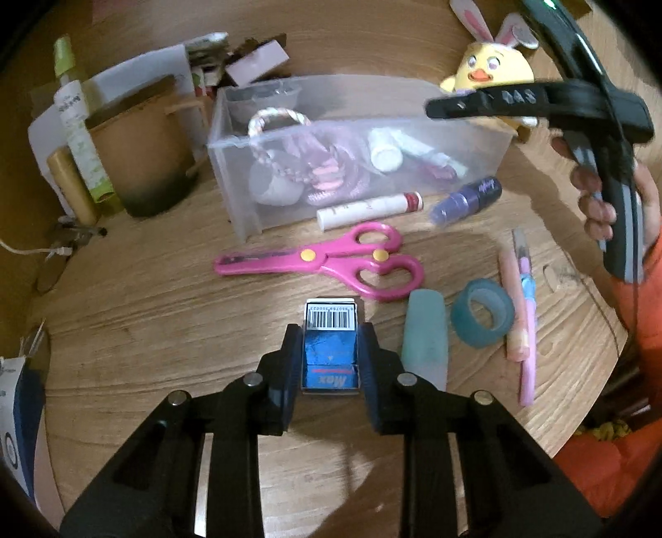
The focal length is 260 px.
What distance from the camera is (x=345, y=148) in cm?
14.3

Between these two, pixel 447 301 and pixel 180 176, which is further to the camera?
pixel 180 176

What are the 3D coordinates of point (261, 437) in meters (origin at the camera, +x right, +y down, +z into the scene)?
(-0.033, 0.081, 0.098)

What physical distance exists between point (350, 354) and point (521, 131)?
1.715 feet

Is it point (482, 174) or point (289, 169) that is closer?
point (289, 169)

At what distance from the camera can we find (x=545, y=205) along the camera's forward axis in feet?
0.720

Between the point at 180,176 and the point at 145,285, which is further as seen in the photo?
the point at 180,176

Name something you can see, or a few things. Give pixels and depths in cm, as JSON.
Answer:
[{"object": "white stick", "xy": [368, 205], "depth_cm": 17.7}, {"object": "purple tube", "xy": [468, 201], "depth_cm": 17.8}, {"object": "brown mug", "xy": [141, 153], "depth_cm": 14.2}, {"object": "small blue box", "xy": [330, 348], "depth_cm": 11.7}, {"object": "bin", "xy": [232, 174], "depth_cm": 12.7}, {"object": "pale green eraser", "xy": [426, 335], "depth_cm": 11.7}]

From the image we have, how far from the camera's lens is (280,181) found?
14.7 centimetres

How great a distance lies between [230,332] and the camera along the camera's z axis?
132mm

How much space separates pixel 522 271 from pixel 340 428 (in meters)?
0.162

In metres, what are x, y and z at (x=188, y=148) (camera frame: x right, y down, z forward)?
(-0.129, -0.108, 0.186)

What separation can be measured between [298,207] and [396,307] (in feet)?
0.303

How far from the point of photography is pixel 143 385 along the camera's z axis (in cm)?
10.6

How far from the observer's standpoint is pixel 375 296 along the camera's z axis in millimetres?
144

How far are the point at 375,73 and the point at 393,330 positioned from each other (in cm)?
41.0

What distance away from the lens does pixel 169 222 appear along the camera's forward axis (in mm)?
185

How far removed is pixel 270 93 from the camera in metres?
0.220
